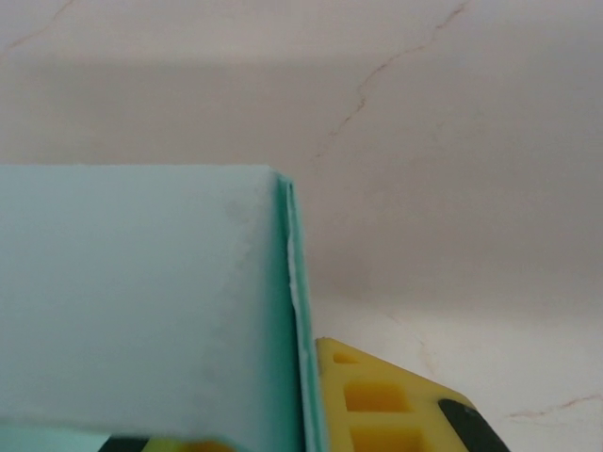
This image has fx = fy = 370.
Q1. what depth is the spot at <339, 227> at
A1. Its depth is about 167 mm.

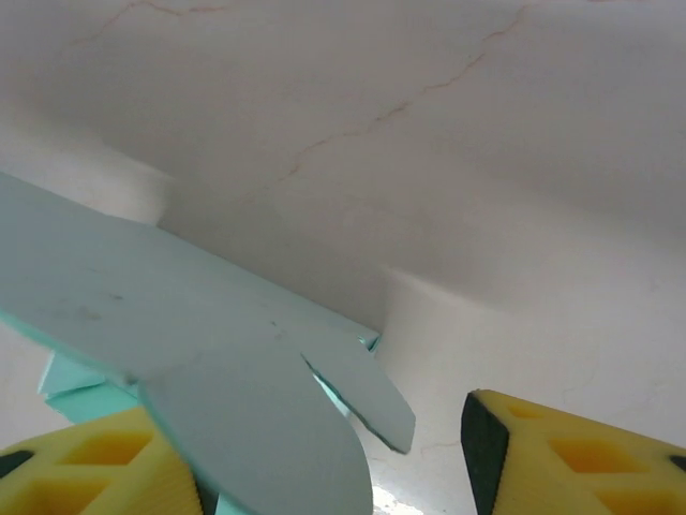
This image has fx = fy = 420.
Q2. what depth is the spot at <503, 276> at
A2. Its depth is about 200 mm.

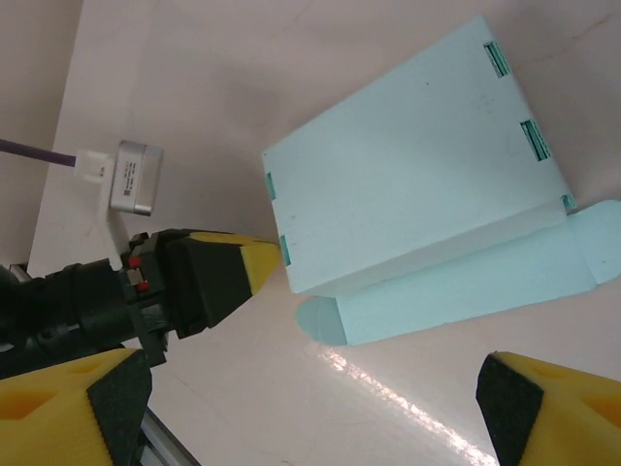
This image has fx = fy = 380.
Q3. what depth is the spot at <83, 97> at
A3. Its depth is about 497 mm.

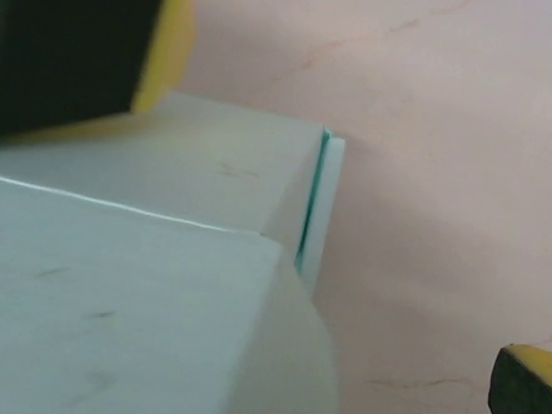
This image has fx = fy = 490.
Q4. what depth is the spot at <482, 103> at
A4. Its depth is about 230 mm.

